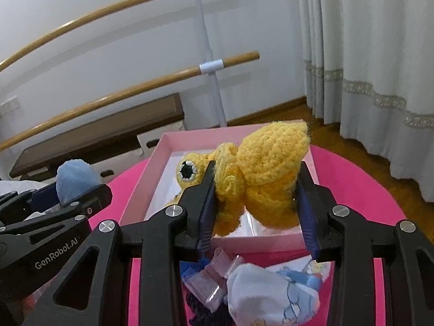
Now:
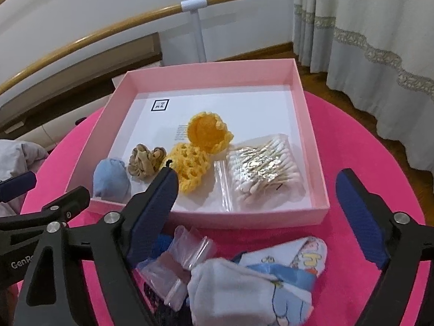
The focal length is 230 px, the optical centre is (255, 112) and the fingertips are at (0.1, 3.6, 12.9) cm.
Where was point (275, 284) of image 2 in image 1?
[289, 281]
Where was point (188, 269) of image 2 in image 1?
[225, 277]
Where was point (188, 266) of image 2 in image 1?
[225, 275]
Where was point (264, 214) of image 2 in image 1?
[281, 236]
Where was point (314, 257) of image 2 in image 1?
[319, 266]
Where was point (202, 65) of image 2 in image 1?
[229, 127]
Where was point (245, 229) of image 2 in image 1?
[267, 251]
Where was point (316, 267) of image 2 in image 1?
[321, 273]
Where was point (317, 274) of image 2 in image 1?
[323, 278]
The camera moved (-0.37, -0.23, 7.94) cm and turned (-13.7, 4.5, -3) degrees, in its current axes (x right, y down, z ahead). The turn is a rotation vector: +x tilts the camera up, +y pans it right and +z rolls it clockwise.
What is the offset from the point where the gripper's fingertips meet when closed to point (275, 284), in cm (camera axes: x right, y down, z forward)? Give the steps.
Match in image 1: (289, 281)
Lens distortion: too large to triangulate
Depth ≈ 11.4 cm
Right of the camera ≈ 1.2 cm
Down from the camera ≈ 10.8 cm
Offset = (right, down, depth) - fingertips = (1.2, 10.8, 11.4) - (0.1, 3.6, 12.9) = (1.1, 7.2, -1.5) cm
Between the fingers? no
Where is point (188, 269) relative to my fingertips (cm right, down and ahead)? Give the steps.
Match in image 1: (225, 277)
Lens distortion: too large to triangulate
Depth ≈ 13.7 cm
Right of the camera ≈ -5.1 cm
Down from the camera ≈ 11.8 cm
Offset = (right, down, depth) - fingertips = (-5.1, 11.8, 13.7) - (0.1, 3.6, 12.9) = (-5.2, 8.2, 0.8) cm
Between the fingers? no
